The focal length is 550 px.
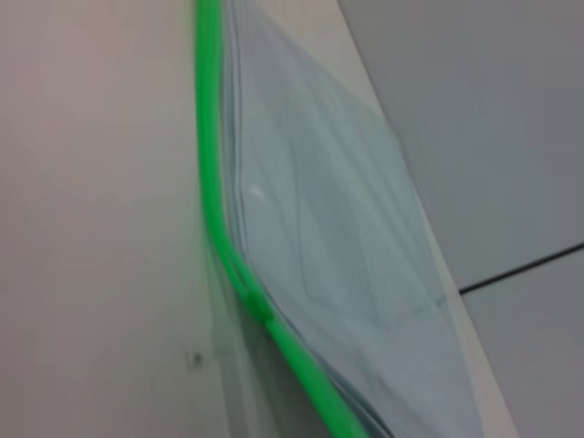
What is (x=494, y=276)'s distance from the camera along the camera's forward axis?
442mm

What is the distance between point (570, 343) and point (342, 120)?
233 mm

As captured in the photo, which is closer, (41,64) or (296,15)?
(41,64)

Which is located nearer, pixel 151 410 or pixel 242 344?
pixel 151 410

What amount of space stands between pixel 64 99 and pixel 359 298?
0.182m

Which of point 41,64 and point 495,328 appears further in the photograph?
point 495,328

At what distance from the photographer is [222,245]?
23.3 centimetres

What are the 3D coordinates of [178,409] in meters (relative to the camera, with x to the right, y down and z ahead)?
(-0.039, 0.062, 0.182)

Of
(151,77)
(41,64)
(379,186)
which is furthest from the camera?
(379,186)

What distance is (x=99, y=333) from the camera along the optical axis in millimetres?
171

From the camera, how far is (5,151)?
172 mm

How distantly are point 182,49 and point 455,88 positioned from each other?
268 mm

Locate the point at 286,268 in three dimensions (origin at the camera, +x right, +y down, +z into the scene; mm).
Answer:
(-5, 23, 260)

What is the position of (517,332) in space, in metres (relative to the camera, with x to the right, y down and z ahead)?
(0.170, 0.087, 0.431)

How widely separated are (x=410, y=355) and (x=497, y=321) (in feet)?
0.457

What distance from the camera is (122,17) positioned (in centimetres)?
24.7

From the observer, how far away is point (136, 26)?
9.92 inches

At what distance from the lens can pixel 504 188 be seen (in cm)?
43.8

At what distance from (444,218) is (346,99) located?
13.1 cm

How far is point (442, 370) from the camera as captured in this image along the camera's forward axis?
365 mm

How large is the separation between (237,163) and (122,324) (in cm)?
10.9

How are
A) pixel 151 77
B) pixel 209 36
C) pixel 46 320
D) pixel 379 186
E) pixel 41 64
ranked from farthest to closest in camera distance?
pixel 379 186 → pixel 209 36 → pixel 151 77 → pixel 41 64 → pixel 46 320

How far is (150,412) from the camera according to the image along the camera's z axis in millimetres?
173
